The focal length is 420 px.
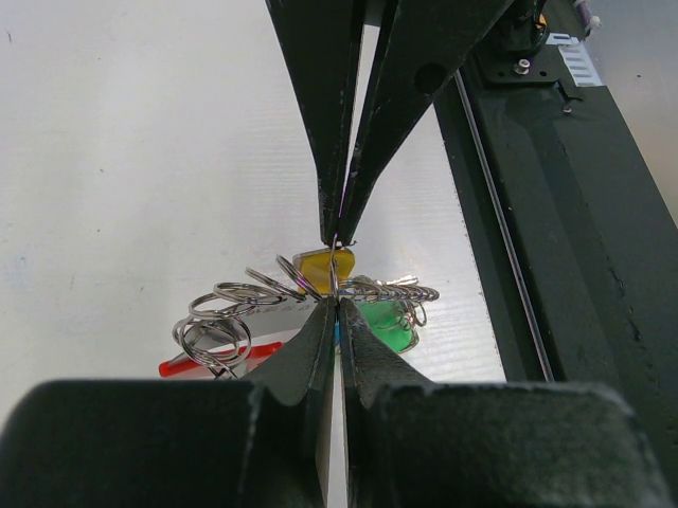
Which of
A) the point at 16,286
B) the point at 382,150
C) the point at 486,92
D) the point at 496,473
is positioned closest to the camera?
the point at 496,473

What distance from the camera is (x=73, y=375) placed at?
0.779ft

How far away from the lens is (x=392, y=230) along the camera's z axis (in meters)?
0.296

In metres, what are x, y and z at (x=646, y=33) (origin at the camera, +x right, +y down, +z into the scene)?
(0.305, -0.227, 0.411)

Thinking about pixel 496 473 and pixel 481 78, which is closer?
pixel 496 473

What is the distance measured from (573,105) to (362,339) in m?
0.357

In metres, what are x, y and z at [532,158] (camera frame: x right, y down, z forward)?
(0.154, -0.083, 0.333)

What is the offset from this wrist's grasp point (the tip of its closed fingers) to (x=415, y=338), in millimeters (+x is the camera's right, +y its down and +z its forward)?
(49, 32, 112)

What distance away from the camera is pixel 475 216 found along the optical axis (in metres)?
0.312

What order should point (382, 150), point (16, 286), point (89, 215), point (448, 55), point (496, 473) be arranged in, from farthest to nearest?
point (89, 215)
point (16, 286)
point (382, 150)
point (448, 55)
point (496, 473)

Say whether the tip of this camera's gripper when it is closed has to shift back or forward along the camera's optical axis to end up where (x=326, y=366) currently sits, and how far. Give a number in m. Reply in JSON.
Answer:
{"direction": "back", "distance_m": 0.060}

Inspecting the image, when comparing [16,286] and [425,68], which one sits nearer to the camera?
[425,68]

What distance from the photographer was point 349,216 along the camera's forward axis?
0.145 metres

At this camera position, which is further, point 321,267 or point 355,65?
point 321,267

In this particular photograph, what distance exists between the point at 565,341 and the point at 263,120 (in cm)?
27.0

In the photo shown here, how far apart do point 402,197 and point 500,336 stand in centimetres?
11.9

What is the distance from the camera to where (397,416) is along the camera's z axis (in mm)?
32

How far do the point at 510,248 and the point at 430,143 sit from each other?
4.06 inches

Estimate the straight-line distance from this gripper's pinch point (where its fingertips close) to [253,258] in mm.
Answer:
141

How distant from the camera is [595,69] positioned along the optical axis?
1.262 feet

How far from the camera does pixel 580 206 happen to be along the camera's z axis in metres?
0.316

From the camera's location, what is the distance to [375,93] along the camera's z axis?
10.5 centimetres

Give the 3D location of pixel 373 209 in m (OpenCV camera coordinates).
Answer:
(0.023, -0.037, 0.301)

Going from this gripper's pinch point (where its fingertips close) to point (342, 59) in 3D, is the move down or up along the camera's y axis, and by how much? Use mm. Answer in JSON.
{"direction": "up", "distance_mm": 65}

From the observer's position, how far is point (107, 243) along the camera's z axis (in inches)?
10.70

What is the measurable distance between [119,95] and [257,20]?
0.140m

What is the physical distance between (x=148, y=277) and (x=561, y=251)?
28.6 centimetres
